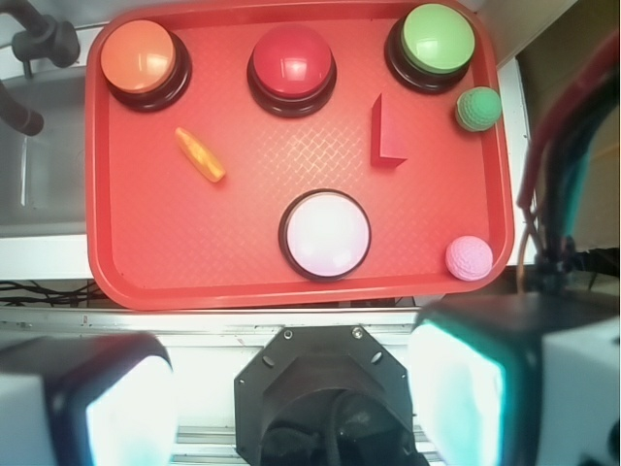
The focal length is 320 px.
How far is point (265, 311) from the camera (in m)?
0.307
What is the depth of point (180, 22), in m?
0.324
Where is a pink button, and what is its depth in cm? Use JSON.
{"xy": [327, 235], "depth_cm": 28.8}
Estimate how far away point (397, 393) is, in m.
0.282
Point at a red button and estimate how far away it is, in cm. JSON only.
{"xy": [291, 61], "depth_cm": 28.9}
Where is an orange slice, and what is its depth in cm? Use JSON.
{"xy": [200, 154], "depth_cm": 30.2}
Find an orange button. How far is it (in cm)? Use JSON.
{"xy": [143, 55], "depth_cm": 29.3}
